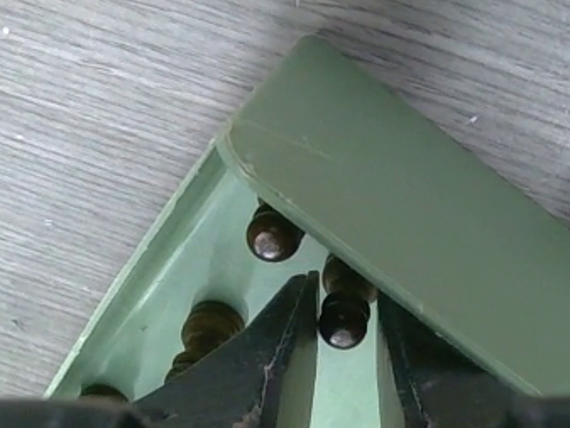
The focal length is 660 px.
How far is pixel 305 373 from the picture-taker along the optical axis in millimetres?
125

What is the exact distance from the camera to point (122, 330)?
19.0 centimetres

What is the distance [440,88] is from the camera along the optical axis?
0.141 m

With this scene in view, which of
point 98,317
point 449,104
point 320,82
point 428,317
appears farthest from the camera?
point 98,317

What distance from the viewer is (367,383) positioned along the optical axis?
0.183 meters

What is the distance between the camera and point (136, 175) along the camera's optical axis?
0.167m

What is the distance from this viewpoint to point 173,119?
158mm

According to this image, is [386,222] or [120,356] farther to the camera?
[120,356]

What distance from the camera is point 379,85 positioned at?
141 mm

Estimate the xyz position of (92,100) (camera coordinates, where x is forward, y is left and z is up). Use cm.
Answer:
(16.0, 4.5, 2.6)

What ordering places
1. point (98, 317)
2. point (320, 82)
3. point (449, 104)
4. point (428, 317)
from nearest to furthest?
point (428, 317), point (320, 82), point (449, 104), point (98, 317)

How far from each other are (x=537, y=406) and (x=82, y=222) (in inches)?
6.19

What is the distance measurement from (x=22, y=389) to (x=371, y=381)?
108 millimetres

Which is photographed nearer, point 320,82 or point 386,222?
point 386,222

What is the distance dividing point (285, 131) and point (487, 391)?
4.5cm

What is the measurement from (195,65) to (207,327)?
0.215 feet

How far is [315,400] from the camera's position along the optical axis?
7.45 inches

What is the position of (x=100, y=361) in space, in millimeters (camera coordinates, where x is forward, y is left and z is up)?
(197, 53, -42)

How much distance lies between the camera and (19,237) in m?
0.183

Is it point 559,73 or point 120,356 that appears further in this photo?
point 120,356

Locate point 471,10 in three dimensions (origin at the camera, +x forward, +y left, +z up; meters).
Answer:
(0.132, -0.038, 0.042)

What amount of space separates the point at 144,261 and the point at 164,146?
32mm

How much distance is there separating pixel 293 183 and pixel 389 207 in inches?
0.73
